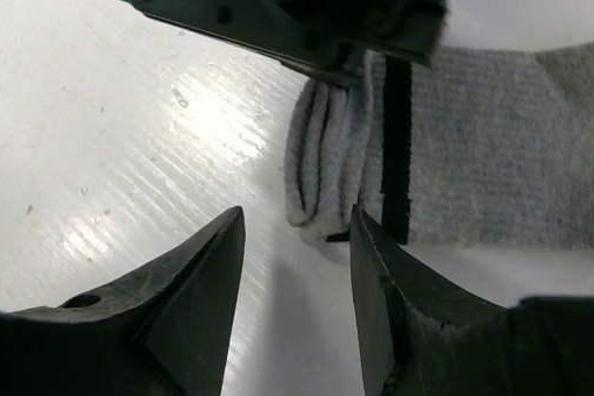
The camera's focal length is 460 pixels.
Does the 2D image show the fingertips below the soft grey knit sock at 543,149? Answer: yes
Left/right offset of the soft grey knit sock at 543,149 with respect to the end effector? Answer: right by 9.3 cm
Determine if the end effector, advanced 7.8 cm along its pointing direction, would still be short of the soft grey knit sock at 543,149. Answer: no
